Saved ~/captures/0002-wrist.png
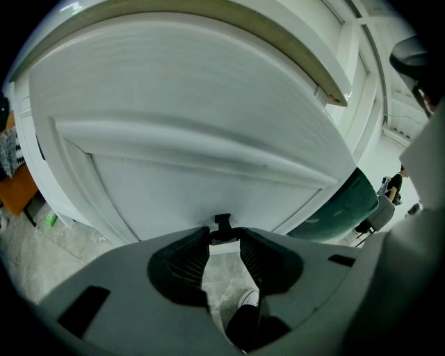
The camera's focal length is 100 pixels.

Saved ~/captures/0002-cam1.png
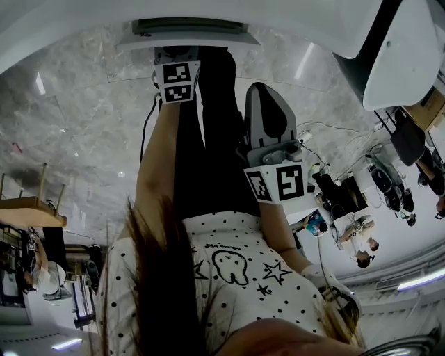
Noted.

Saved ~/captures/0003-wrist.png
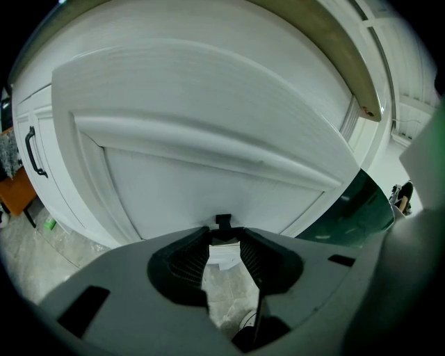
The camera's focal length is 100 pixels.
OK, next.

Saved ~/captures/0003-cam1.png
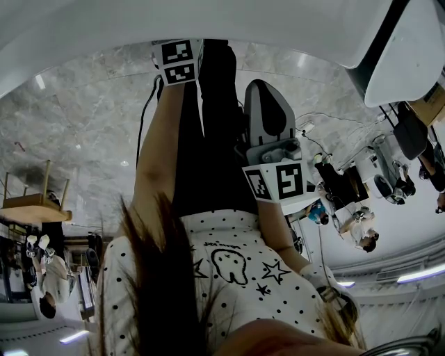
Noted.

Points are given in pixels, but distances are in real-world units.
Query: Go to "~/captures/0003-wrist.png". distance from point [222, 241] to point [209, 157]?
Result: 8.1 centimeters
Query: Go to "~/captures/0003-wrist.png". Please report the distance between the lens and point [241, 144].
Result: 6.2 centimeters
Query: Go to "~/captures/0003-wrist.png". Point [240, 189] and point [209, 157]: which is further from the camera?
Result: Point [240, 189]
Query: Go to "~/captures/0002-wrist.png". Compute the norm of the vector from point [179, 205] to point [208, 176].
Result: 4.6 centimeters
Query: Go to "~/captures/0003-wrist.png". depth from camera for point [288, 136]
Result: 6.3 centimeters
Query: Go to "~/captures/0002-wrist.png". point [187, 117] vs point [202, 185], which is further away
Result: Point [202, 185]
